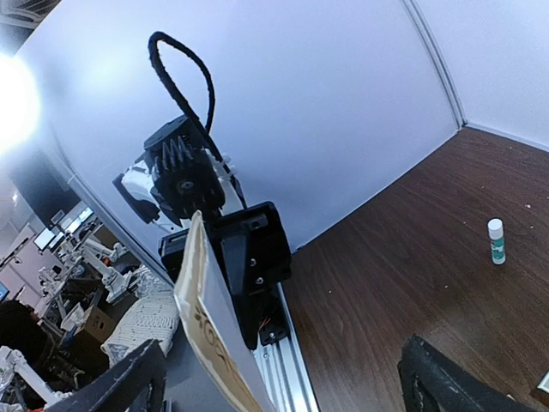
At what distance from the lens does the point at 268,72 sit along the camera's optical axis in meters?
0.647

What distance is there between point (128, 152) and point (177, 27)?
323 millimetres

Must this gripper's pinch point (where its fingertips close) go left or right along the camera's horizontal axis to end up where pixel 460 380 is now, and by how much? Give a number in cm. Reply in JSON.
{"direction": "right", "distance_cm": 4.7}

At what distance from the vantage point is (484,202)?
0.504 meters

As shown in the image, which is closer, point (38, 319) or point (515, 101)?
point (515, 101)

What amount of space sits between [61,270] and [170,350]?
3.575 meters

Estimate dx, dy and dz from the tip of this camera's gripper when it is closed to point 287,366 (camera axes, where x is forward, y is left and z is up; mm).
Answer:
(405, -16, -256)

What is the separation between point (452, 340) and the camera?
0.354m

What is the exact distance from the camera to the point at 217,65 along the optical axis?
617mm

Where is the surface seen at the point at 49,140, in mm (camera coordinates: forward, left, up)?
(583, 598, 166)

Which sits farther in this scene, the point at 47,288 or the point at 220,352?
the point at 47,288

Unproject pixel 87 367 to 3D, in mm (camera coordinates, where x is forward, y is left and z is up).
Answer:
(2157, 1909, -1637)

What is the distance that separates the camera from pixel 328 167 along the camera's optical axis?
2.524 feet

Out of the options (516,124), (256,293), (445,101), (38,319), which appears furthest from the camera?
(38,319)

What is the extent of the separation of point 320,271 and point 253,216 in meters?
0.476

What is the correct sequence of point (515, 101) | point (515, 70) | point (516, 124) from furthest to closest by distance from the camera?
point (516, 124) > point (515, 101) > point (515, 70)

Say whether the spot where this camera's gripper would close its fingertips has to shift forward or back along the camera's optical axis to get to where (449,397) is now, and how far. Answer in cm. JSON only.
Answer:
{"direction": "back", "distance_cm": 3.4}

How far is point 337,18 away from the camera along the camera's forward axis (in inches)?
24.48

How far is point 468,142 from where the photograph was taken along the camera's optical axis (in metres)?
0.670

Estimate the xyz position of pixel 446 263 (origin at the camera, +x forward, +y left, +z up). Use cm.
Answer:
(46.6, -30.8, -11.0)

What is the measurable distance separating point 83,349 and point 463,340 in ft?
10.209

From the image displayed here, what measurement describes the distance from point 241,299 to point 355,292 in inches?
17.24

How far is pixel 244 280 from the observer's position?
182mm

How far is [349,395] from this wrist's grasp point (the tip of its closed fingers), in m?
0.400

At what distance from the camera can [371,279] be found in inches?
21.79

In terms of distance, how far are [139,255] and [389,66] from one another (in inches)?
34.12

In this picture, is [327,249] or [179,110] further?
[327,249]
